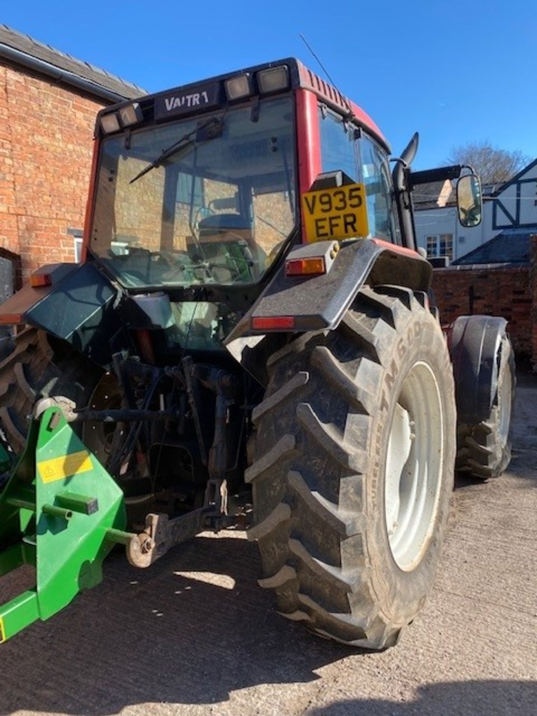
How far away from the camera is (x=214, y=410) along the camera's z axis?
2.79 metres

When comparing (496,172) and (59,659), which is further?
(496,172)

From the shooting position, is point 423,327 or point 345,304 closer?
point 345,304

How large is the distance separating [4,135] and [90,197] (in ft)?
15.1

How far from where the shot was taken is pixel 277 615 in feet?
8.82

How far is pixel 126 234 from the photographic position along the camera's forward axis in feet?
10.6

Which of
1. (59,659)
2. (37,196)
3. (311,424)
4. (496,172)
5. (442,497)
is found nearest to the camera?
(311,424)

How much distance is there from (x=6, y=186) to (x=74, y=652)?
6073 mm

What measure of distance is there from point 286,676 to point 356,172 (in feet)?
7.92

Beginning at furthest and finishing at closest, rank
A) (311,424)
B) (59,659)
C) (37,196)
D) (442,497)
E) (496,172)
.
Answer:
(496,172) > (37,196) > (442,497) > (59,659) > (311,424)

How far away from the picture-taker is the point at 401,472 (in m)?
2.96

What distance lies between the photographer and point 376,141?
11.5ft

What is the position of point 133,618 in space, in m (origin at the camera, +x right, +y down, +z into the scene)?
(-0.62, 1.20, 2.73)

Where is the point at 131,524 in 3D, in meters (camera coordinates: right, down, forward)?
(-0.65, 0.79, 2.81)

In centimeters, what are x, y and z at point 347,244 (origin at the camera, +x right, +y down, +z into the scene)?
(32, -46, 239)

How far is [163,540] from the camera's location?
2.22 meters

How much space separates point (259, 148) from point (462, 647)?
2.36 metres

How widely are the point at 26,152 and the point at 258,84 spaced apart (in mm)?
5598

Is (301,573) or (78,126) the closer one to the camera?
(301,573)

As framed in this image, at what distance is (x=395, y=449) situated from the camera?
284 centimetres

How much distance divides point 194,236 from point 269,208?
0.45 metres

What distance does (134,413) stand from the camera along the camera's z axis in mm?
2607

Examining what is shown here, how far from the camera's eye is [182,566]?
3186mm
